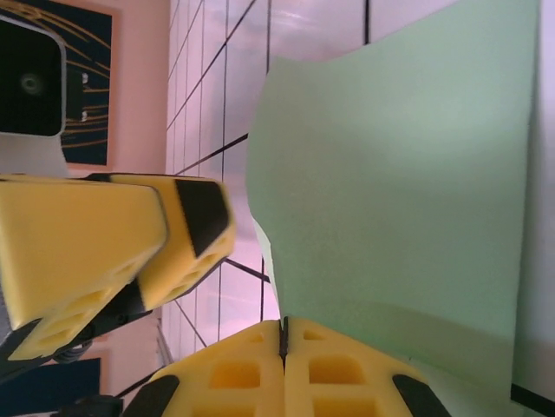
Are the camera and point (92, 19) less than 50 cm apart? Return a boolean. False
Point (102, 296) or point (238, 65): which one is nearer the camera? Point (102, 296).
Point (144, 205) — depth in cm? 8.6 cm.
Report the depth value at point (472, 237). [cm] 9.4 cm.
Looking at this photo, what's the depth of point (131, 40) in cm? 70.0 cm.
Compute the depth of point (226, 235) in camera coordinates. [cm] 11.5 cm.
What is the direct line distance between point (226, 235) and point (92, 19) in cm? 76.7 cm.
